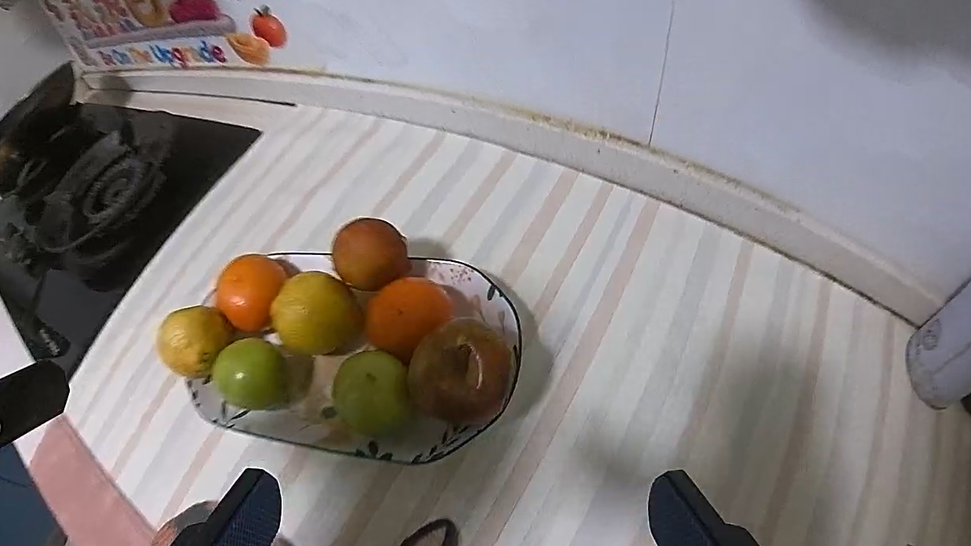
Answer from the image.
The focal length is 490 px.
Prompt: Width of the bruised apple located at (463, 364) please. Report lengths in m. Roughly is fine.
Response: 0.06 metres

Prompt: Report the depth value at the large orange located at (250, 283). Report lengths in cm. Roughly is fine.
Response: 35 centimetres

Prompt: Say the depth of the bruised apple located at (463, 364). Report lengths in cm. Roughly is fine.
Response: 28 centimetres

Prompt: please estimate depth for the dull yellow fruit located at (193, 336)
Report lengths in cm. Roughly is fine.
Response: 32 centimetres

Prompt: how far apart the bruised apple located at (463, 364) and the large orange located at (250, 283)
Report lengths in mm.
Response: 189 millimetres

